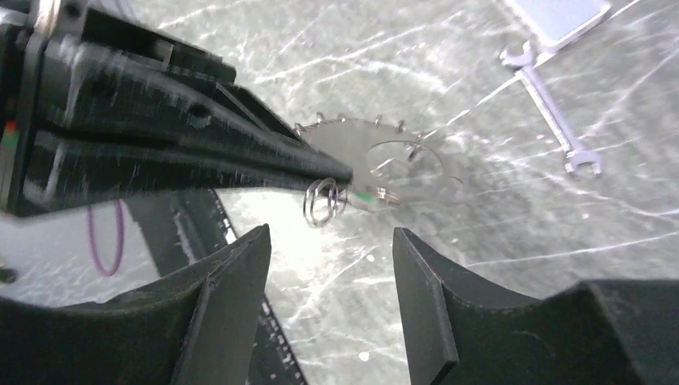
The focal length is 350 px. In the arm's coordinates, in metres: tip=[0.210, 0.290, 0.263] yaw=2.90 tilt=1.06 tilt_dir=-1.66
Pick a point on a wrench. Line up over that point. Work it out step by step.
Wrench: at (580, 156)
Spot straight below the gripper: (402, 244)
Gap right in the picture ≈ 0.186 m
Gap up in the picture ≈ 0.088 m
Picture right, in the arm's axes = (cos(yaw), sin(yaw)) = (cos(2.90), sin(2.90)) = (-0.971, 0.239)
Picture up, in the arm's axes = (-sin(yaw), cos(yaw)) = (-0.239, -0.971)
Move = gap right · picture right + gap up · picture up = 0.186 · (-0.971, 0.239) + 0.088 · (-0.239, -0.971) = (-0.202, -0.041) m
Goal = tip + move = (0.210, 0.290) + (-0.202, -0.041) = (0.008, 0.249) m
Distance to move = √((-0.202)² + (-0.041)²) = 0.206 m
Lined up before the move (within 0.02 m)? 0.206 ≥ 0.02, so no
